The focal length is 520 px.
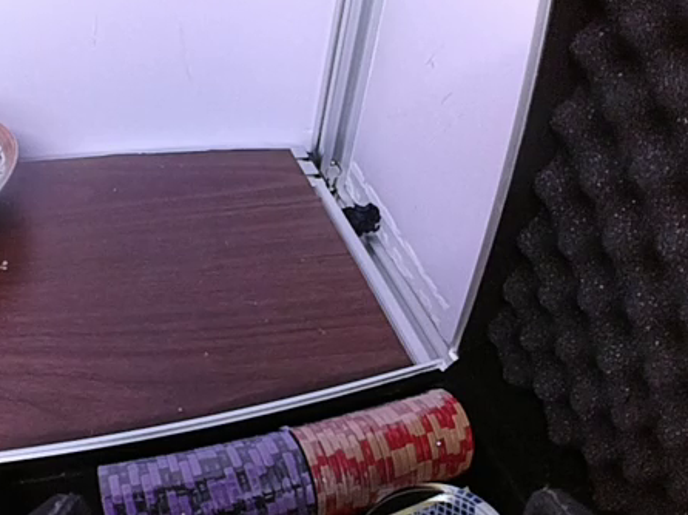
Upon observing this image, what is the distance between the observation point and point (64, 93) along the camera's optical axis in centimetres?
36.0

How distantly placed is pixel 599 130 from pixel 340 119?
0.320 metres

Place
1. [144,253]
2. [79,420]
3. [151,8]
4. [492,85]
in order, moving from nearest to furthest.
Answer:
[79,420]
[492,85]
[144,253]
[151,8]

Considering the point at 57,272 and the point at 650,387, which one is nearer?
the point at 650,387

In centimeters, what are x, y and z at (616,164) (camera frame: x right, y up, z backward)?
(8.0, 2.7, -13.8)

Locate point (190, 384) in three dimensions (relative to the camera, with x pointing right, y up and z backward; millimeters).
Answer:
(-72, -61, -237)

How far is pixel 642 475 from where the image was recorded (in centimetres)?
15.0

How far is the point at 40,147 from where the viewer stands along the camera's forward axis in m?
0.380

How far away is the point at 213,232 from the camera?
335 millimetres

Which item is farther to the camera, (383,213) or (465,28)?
(383,213)

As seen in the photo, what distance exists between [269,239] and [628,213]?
241 mm

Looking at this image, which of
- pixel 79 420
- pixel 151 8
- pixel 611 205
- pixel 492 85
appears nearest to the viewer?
pixel 611 205

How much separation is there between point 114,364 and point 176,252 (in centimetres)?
9.6

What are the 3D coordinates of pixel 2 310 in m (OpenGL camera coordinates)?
(-0.185, -0.030, -0.241)

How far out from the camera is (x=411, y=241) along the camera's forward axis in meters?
0.365

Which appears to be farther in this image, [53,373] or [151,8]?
[151,8]

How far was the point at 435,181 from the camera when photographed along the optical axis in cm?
33.3

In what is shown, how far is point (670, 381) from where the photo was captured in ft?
0.446

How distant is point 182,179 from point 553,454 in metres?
0.311

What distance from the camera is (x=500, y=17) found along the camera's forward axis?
252 millimetres

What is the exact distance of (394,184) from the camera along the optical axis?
15.16 inches

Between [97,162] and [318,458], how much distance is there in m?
0.310

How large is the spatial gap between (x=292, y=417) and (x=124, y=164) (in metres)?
0.271
